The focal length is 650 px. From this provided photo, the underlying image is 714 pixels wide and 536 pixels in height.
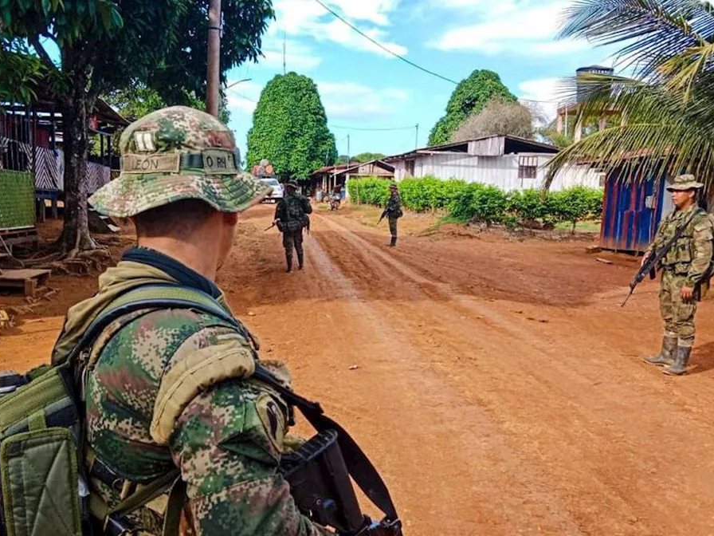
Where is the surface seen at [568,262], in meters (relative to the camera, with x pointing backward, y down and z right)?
(-16.27, -0.15, 5.16)

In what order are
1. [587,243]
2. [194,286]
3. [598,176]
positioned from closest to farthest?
[194,286] → [587,243] → [598,176]

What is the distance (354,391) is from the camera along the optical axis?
5.22m

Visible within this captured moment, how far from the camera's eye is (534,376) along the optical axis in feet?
19.0

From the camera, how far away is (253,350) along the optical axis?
128 cm

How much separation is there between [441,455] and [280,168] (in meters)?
50.0

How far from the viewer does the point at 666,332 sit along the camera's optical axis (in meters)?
6.46

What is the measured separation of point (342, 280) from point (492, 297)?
2.64 meters

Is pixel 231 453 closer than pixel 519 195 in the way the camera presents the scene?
Yes

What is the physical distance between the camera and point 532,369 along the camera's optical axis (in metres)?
5.99

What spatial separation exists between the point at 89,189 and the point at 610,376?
15.9m

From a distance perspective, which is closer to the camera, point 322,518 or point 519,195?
point 322,518

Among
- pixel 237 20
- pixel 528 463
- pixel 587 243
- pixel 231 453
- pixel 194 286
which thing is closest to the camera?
pixel 231 453

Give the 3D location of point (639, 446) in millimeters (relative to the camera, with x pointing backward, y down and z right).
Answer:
(-4296, 1144, 1808)

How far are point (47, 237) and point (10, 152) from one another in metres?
3.04

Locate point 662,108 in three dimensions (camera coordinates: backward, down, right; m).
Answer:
(-8.75, -2.07, 3.97)

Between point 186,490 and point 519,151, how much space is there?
27.7m

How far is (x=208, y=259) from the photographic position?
1.44m

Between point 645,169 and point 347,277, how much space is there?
5.04 meters

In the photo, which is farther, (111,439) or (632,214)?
(632,214)

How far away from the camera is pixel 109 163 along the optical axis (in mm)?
20189

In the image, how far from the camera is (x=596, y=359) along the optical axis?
6502mm

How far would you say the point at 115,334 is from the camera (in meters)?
1.22
